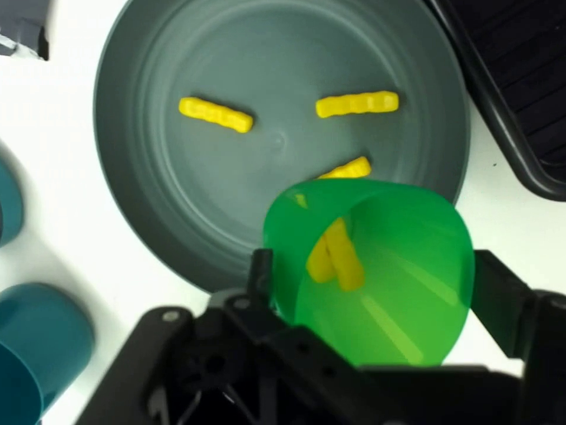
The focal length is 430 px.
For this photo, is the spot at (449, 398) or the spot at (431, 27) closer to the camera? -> spot at (449, 398)
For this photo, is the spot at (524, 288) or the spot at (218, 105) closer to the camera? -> spot at (524, 288)
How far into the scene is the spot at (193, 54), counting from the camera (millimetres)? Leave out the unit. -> 307
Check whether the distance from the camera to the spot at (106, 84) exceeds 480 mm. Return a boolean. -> false
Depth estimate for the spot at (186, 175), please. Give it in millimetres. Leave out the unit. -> 339
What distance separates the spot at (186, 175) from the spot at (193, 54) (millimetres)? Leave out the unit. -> 90
